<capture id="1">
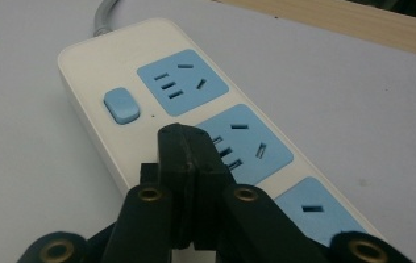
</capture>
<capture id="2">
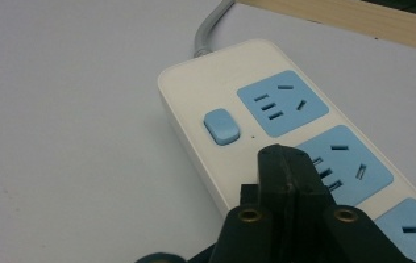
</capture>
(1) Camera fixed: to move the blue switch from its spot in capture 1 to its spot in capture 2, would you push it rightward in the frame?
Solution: yes
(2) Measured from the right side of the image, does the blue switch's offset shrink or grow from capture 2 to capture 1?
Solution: grow
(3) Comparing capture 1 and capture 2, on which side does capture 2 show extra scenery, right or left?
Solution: left
